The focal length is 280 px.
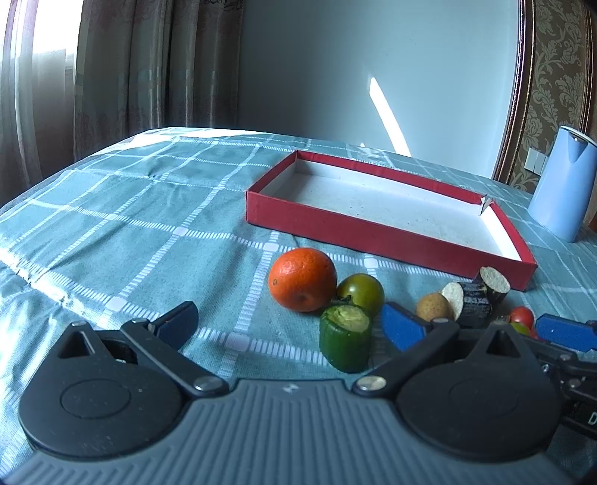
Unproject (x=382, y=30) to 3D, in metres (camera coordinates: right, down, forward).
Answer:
(0.376, -0.839, 0.856)

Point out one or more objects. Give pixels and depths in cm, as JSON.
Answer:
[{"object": "orange", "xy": [302, 278], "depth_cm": 16.5}]

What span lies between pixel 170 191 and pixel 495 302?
1.176 feet

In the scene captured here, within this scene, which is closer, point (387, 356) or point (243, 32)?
point (387, 356)

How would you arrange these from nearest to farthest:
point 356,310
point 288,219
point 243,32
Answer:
point 356,310 → point 288,219 → point 243,32

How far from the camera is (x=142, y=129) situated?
77.7cm

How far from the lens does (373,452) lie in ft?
0.126

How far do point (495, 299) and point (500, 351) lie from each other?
0.132 metres

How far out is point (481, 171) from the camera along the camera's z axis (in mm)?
935

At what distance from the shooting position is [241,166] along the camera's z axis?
408mm

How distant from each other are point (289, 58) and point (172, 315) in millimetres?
1259

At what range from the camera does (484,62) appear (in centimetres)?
73.1

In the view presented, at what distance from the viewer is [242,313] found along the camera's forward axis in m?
0.176

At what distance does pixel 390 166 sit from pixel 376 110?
2.150 ft

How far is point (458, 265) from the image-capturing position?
0.739 feet

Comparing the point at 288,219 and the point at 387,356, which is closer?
the point at 387,356

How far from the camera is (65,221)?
0.768ft

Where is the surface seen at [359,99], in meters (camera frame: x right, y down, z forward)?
(0.291, -0.575, 1.044)
